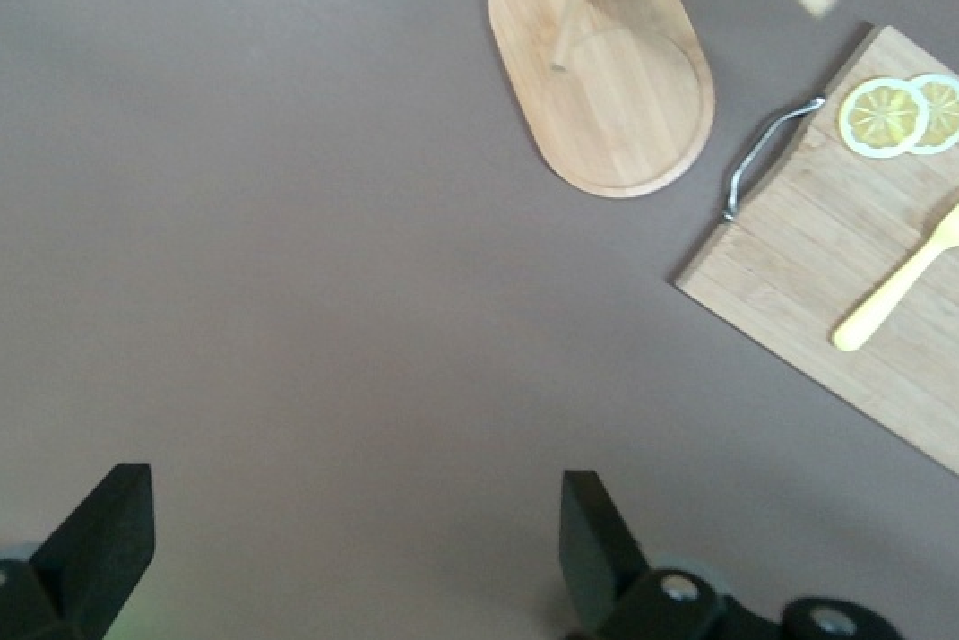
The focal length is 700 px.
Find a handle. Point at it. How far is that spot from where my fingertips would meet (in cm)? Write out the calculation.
Where the fingertips would meet: pixel (358, 506), depth ≈ 16.4 cm
Handle: pixel (864, 321), depth ≈ 53.6 cm
Forward = object depth - fingertip depth = 53.6 - 16.4 = 37.2 cm
Right of the fingertips ≈ 37.1 cm
Down from the fingertips ≈ -0.2 cm
Distance = √(forward² + right² + down²) = √(37.2² + 37.1² + (-0.2)²) = 52.5 cm
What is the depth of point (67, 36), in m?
0.542
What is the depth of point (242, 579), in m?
0.637
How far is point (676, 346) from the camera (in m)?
0.570
